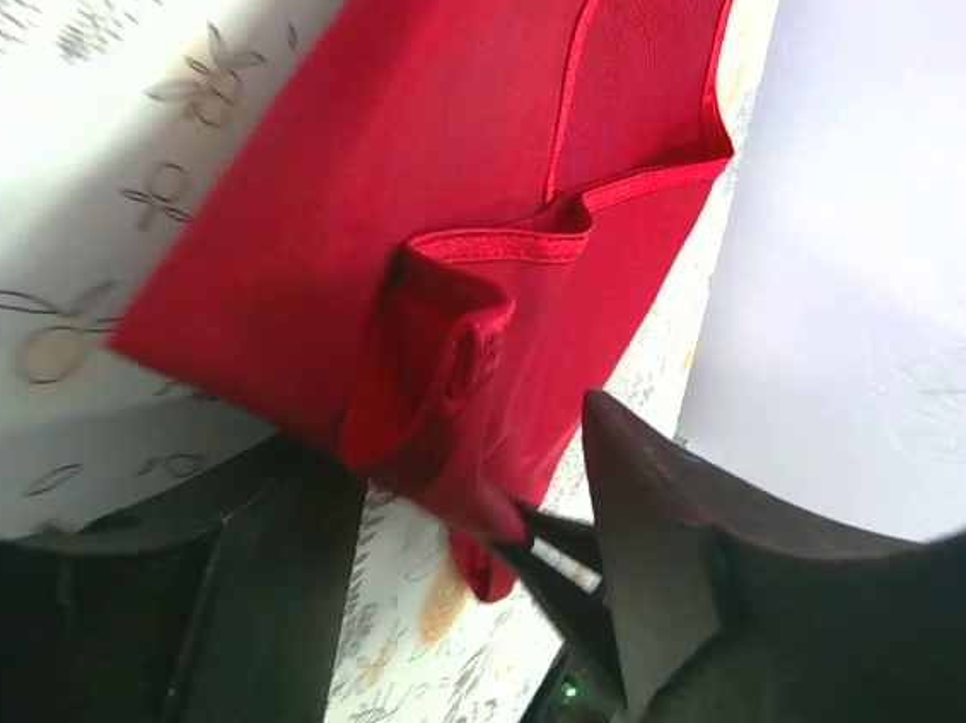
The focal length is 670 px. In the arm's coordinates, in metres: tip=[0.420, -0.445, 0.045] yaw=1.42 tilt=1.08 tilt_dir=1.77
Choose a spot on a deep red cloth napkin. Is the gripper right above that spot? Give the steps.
Deep red cloth napkin: at (517, 65)
Where the gripper would land: (405, 375)
Error right in the image ≈ 0.042 m
Error up in the image ≈ 0.062 m
Image right, in the arm's axes = (cos(yaw), sin(yaw)) = (cos(1.42), sin(1.42)) = (0.150, 0.989)
Image up, in the arm's axes = (-sin(yaw), cos(yaw)) = (-0.989, 0.150)
Move = error right × image right + error up × image up = 0.042 × (0.150, 0.989) + 0.062 × (-0.989, 0.150) = (-0.055, 0.051) m
Target = tip + move = (0.420, -0.445) + (-0.055, 0.051) = (0.365, -0.394) m
Distance to move = √((-0.055)² + 0.051²) = 0.075 m
Lined up (within 0.02 m)? 0.075 ≥ 0.02, so no
